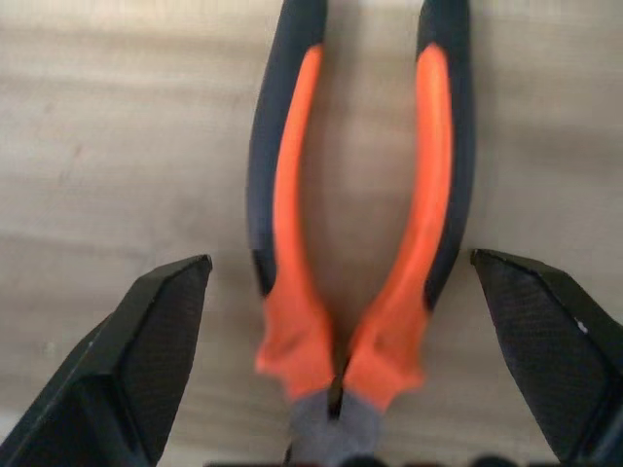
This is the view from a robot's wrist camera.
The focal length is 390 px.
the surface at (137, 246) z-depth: 115 mm
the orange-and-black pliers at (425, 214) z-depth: 92 mm
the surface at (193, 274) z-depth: 88 mm
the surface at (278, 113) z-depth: 96 mm
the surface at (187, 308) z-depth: 86 mm
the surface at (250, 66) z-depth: 108 mm
